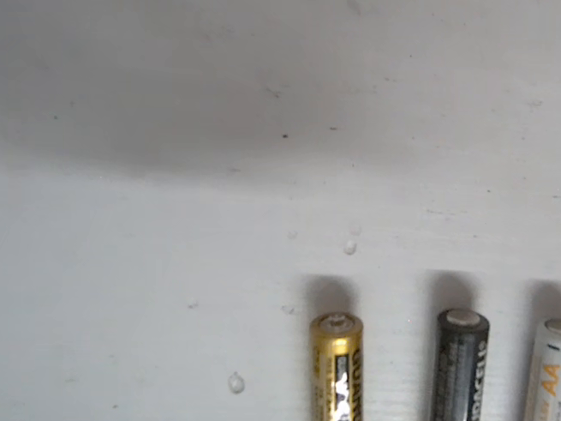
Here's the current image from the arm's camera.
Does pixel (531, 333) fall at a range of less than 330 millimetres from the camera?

yes

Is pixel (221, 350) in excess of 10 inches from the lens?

no

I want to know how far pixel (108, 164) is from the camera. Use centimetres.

around 15 centimetres

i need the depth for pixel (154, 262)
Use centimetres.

around 15 centimetres

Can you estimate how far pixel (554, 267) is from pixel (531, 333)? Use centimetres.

around 2 centimetres

